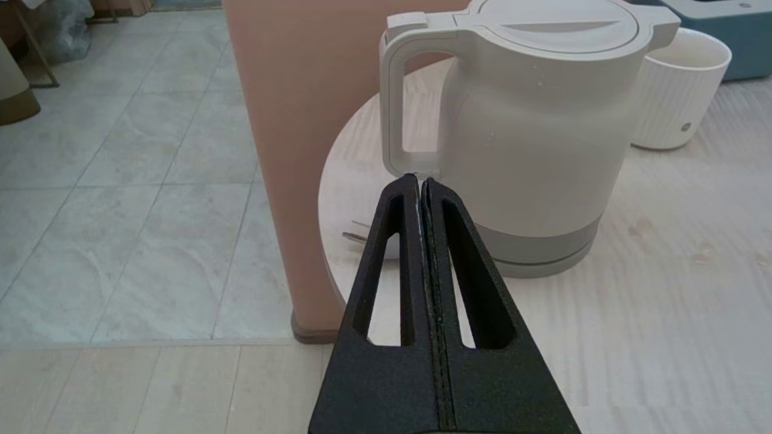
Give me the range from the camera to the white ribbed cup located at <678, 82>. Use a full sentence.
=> The camera's distance to the white ribbed cup located at <678, 82> comes out to 453 millimetres.
